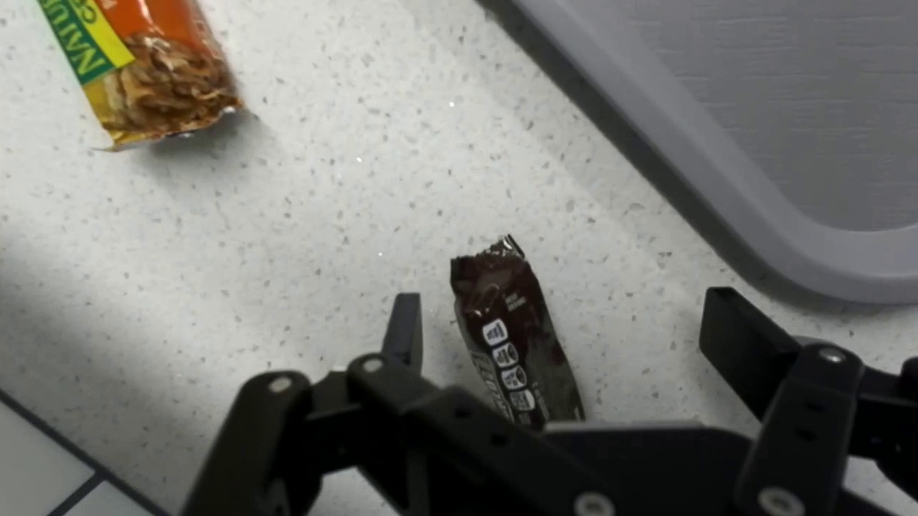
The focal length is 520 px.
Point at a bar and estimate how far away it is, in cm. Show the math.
Position in the image: (519, 345)
Edges: (469, 355), (552, 324)
Size in pixels = √((552 - 469)² + (355 - 324)²) = 89 px
Actual size ≈ 3.0 cm
Depth = focal length × actual size / size in pixels = 520 × 3.0 / 89 = 17.5 cm
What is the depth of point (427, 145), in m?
0.184
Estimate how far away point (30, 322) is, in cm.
22.4
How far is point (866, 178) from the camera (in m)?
0.168
